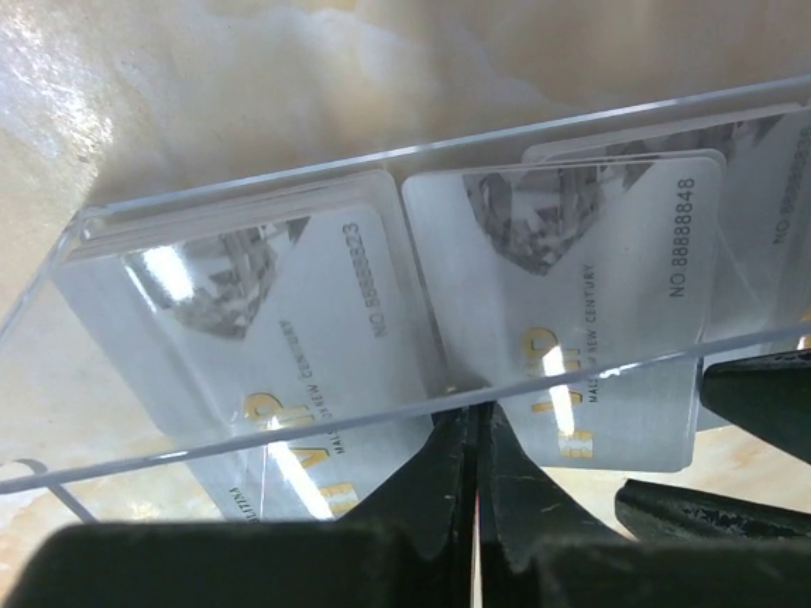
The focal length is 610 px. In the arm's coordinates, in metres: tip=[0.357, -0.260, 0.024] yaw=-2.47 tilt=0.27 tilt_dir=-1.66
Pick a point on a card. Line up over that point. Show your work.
Card: at (567, 247)
Where the gripper would land: (470, 398)
Gap right in the picture ≈ 0.015 m
Gap up in the picture ≈ 0.052 m
Picture right, in the arm's axes = (cos(yaw), sin(yaw)) = (cos(-2.47), sin(-2.47)) = (-0.783, -0.622)
Picture up, in the arm's axes = (-sin(yaw), cos(yaw)) = (0.622, -0.783)
Move = gap right · picture right + gap up · picture up = 0.015 · (-0.783, -0.622) + 0.052 · (0.622, -0.783) = (0.021, -0.050) m
Target = tip + move = (0.357, -0.260) + (0.021, -0.050) = (0.378, -0.310) m
Length of the move = √(0.021² + (-0.050)²) = 0.054 m
Lined up before moving (within 0.02 m)? 0.054 ≥ 0.02, so no
